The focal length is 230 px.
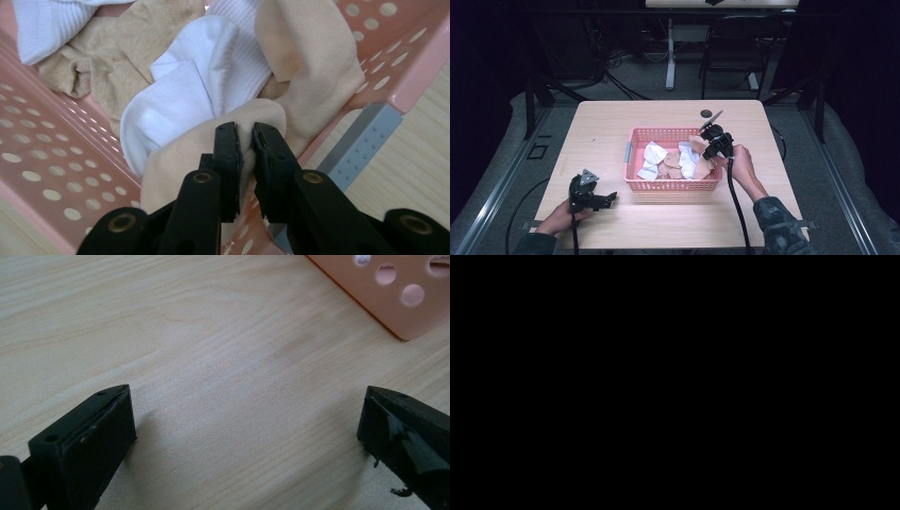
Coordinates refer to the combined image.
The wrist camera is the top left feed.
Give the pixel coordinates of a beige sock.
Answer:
[186,159]

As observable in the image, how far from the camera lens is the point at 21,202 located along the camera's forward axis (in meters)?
0.106

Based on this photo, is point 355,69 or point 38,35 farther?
point 38,35

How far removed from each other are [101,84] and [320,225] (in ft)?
0.576

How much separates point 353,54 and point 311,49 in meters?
0.022

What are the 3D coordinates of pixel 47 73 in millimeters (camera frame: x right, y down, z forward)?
(-143, -44, 185)

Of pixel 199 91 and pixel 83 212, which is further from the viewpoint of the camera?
pixel 199 91

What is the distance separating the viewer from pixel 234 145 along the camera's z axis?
0.084 meters

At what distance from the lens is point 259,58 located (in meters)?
0.171

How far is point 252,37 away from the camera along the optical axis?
0.570ft

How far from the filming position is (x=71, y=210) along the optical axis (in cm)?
12.0

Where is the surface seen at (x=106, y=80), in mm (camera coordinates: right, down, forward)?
(-90, -36, 176)

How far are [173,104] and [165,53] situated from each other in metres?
0.038

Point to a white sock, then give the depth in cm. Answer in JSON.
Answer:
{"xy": [181, 96], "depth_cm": 16.1}

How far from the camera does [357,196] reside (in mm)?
178

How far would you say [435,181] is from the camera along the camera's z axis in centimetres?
17.6

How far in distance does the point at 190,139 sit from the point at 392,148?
0.161 meters

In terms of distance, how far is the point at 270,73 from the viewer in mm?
171

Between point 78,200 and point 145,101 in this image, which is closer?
point 78,200
